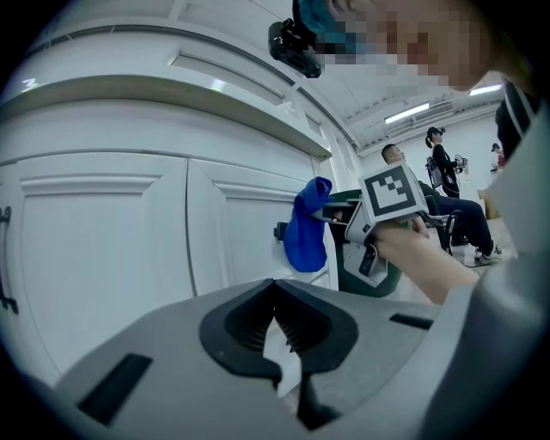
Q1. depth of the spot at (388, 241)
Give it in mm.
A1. Close to 143 millimetres.

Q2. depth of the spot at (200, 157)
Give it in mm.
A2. Close to 151 millimetres.

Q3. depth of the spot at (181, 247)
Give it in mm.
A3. Close to 125 millimetres.

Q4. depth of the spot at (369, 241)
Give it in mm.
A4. Close to 159 millimetres.

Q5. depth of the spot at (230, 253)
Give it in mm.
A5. Close to 164 millimetres.

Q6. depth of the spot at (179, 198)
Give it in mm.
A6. Close to 129 millimetres.

